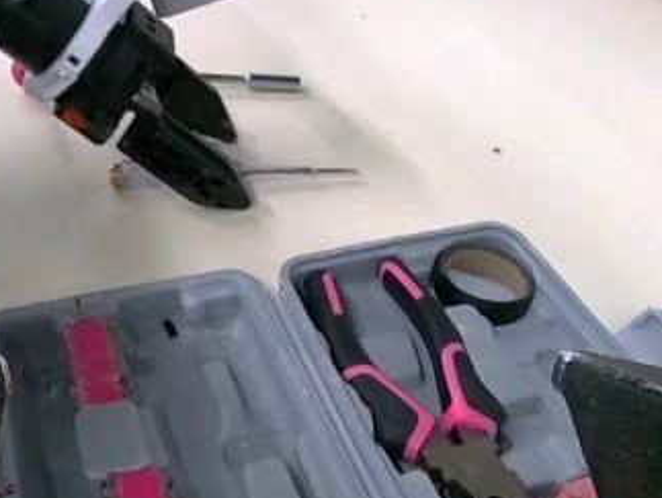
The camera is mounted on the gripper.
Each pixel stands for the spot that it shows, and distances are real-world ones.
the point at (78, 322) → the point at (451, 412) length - 15 centimeters
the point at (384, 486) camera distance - 27 centimeters
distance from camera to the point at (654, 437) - 8 centimeters
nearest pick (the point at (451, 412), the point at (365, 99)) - The point at (451, 412)
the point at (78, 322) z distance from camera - 31 centimeters
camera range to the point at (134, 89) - 37 centimeters
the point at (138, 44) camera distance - 36 centimeters
